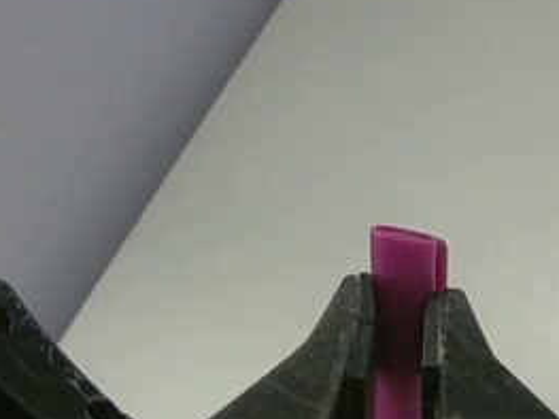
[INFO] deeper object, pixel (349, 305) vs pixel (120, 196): pixel (120, 196)
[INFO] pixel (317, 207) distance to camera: 61.4 centimetres
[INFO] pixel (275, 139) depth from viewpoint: 71.4 centimetres
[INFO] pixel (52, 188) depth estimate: 82.7 centimetres
